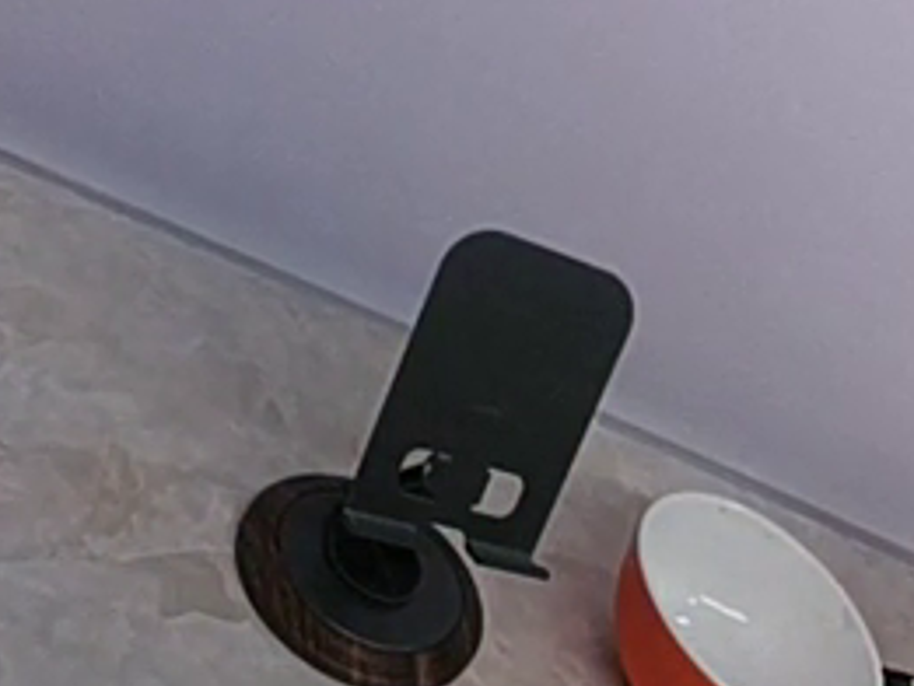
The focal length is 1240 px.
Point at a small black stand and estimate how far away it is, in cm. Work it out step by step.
Location: (355, 575)
Opposite edges: (306, 657), (605, 273)
Apparent size = sqrt((605 - 306)^2 + (657 - 273)^2) = 487 px
Actual size ≈ 15.1 cm
Distance = focal length * actual size / apparent size = 1240 * 15.1 / 487 = 38.4 cm
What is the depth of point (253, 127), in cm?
54.1
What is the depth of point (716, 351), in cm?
62.4
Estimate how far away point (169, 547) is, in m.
0.39
